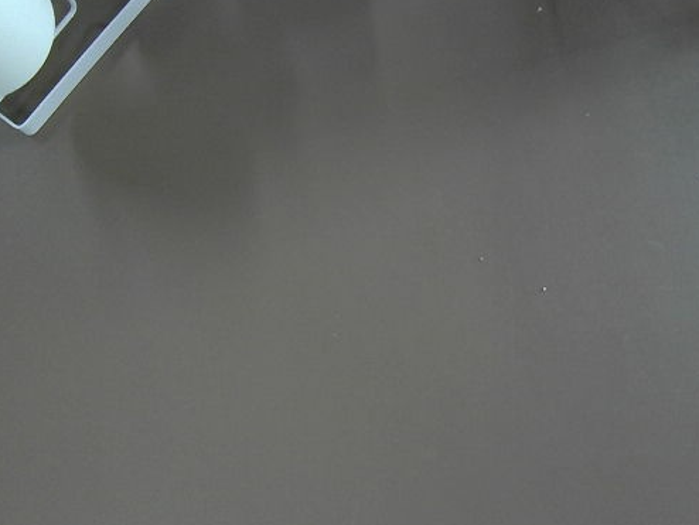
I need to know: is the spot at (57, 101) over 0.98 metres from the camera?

no

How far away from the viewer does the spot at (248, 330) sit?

0.405 metres

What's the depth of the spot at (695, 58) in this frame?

0.414 metres

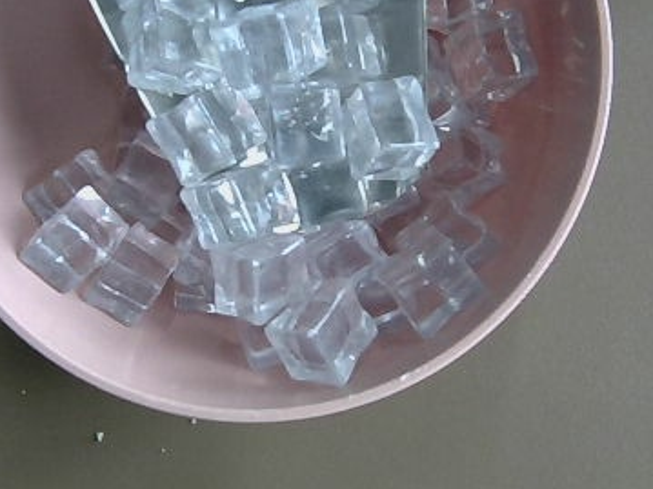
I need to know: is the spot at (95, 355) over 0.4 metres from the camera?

no

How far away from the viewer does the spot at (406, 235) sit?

0.266 metres

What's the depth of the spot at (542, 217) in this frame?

0.245 metres

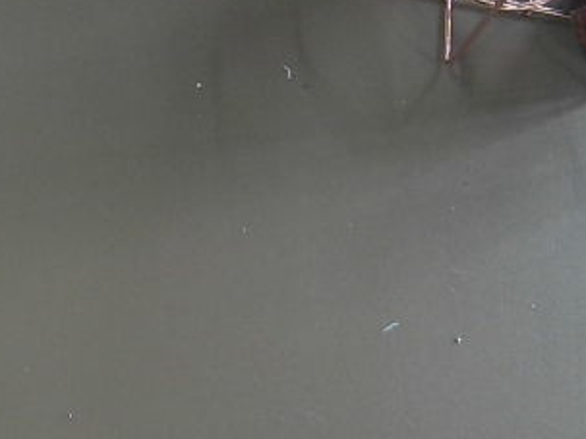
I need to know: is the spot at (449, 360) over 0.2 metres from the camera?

yes

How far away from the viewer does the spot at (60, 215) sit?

0.406 metres

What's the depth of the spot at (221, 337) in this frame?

0.405 metres

